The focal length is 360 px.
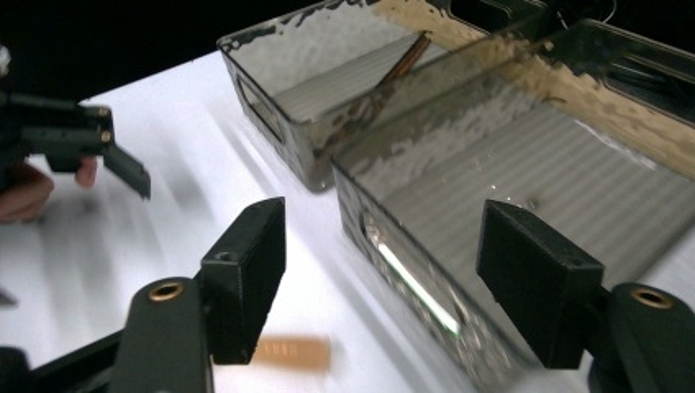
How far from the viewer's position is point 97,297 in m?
0.26

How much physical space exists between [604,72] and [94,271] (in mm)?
446

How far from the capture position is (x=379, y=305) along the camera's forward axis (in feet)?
0.76

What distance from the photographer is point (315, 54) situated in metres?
0.39

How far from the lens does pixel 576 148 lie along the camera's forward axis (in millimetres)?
305

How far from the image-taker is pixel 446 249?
0.25m

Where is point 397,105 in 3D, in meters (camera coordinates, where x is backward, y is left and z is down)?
(-0.280, -0.039, -0.071)

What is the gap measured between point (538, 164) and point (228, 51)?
0.29 m

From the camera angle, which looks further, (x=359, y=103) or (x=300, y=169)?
(x=300, y=169)

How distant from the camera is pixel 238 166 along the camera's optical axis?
1.076ft

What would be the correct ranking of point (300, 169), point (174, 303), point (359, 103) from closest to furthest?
point (174, 303)
point (359, 103)
point (300, 169)

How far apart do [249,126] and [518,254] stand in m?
0.32

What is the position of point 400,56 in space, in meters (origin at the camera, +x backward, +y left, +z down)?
(-0.415, -0.063, -0.164)

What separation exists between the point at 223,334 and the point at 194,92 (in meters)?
0.40

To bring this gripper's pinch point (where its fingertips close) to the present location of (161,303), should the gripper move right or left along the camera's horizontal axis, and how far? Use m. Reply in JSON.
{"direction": "left", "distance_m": 0.041}

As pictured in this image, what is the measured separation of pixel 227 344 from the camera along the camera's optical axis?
0.07 m

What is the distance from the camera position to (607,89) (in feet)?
1.01

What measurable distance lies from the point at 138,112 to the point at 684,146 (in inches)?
20.19

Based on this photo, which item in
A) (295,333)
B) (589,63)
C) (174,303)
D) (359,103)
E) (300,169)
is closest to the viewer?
(174,303)

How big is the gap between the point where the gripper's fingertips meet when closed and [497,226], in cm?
3.6

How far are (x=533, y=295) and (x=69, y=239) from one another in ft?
1.13

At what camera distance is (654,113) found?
28.5 cm

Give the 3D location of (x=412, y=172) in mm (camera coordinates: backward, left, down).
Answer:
(-290, -53, -19)

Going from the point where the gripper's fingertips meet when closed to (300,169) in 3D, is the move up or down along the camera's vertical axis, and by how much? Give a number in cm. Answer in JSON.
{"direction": "up", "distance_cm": 2.8}

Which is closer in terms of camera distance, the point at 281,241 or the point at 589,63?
the point at 281,241

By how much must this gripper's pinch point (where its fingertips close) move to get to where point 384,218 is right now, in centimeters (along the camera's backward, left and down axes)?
(-7.6, -1.1, 0.5)

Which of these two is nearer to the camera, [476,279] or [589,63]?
[476,279]
